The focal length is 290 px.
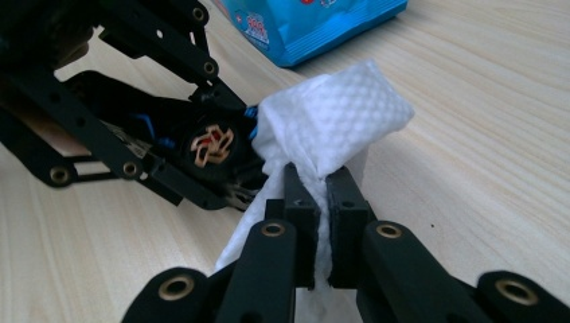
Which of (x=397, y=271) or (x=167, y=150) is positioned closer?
(x=397, y=271)

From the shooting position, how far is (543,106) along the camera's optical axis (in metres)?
0.160

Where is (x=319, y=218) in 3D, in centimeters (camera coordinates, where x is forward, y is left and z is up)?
(7.9, -0.9, -1.5)

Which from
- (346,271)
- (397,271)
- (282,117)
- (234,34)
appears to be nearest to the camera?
(397,271)

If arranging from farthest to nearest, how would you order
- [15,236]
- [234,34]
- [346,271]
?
[234,34]
[15,236]
[346,271]

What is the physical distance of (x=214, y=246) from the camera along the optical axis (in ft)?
0.504

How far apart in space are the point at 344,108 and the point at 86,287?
16.3 cm

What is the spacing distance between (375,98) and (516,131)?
0.109 m

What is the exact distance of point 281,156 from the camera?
99 millimetres

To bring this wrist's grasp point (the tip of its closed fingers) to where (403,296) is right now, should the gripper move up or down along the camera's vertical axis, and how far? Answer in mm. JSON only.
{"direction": "down", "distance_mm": 16}

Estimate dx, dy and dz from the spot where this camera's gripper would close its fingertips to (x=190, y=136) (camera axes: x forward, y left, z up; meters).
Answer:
(0.012, 0.049, 0.017)

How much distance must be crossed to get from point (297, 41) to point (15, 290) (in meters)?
0.222

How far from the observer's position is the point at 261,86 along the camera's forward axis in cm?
21.8

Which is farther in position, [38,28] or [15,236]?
[15,236]

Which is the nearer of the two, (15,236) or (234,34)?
(15,236)

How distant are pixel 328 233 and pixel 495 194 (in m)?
0.104

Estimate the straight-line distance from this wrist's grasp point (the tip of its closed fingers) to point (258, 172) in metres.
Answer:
0.021

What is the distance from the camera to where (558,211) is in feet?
0.422

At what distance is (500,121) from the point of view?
160mm

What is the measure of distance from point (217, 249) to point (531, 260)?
5.57 inches

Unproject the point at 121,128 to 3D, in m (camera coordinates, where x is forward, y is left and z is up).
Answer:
(0.127, 0.071, 0.014)

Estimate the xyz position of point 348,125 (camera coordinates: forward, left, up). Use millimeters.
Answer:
(95, -21, 11)

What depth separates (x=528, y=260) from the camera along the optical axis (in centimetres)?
12.1

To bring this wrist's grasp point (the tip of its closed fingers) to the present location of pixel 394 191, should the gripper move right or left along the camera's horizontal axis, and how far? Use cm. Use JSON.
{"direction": "right", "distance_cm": 4.8}

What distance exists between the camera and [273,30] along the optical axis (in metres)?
0.200

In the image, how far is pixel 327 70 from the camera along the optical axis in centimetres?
21.3

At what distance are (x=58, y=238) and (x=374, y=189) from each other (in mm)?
190
